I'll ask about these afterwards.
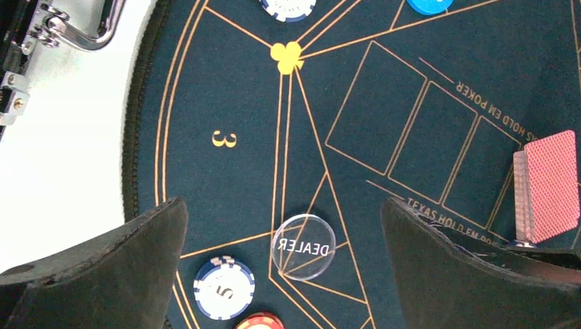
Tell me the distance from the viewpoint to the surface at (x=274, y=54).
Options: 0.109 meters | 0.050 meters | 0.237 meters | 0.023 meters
0.237 meters
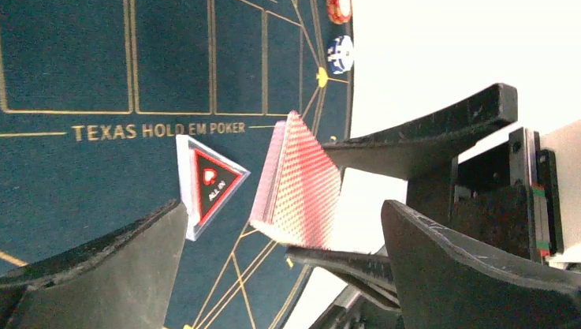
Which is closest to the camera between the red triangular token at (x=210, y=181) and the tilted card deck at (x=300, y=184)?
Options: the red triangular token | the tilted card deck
the tilted card deck
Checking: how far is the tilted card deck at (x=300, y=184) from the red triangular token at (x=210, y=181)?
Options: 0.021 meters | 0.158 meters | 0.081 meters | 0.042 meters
0.081 meters
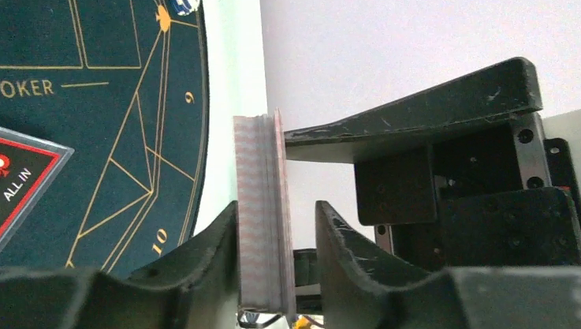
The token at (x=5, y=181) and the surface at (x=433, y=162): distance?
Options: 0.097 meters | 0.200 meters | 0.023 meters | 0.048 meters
0.200 meters
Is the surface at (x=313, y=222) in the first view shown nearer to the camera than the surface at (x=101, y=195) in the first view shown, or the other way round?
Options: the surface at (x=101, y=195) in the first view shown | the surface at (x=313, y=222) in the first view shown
the surface at (x=101, y=195) in the first view shown
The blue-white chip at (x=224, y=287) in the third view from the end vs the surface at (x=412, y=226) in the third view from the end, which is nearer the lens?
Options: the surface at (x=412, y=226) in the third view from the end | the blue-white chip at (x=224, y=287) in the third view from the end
the surface at (x=412, y=226) in the third view from the end
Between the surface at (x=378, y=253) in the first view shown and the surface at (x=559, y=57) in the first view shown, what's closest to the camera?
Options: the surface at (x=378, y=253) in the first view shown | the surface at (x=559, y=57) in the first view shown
the surface at (x=378, y=253) in the first view shown
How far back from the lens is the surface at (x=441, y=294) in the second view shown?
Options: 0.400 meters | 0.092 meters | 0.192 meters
0.092 meters
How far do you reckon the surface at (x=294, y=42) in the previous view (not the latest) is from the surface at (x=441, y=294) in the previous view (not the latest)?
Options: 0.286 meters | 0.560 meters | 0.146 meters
0.286 meters
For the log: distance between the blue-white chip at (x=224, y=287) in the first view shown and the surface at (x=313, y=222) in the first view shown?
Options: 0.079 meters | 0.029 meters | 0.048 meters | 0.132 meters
0.079 meters
